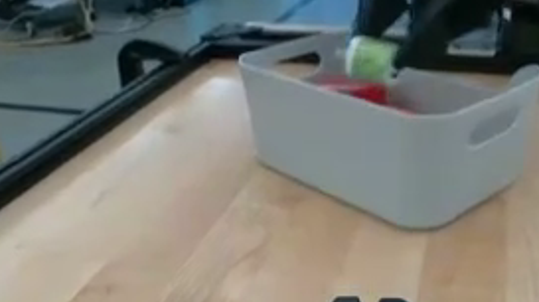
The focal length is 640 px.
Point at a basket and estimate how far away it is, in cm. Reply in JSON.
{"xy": [413, 164], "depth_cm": 38.9}
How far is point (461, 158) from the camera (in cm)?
39.6
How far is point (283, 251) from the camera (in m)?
0.402
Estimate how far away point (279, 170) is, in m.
0.495
